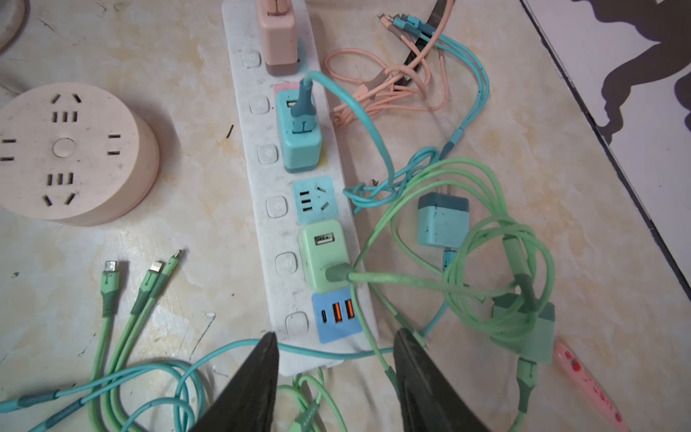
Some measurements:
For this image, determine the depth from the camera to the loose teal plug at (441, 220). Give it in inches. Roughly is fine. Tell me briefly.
Approximately 9 in.

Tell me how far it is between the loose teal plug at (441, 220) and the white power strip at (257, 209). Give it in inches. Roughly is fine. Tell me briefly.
About 6 in apart.

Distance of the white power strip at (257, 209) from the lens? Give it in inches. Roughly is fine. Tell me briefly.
About 7 in.

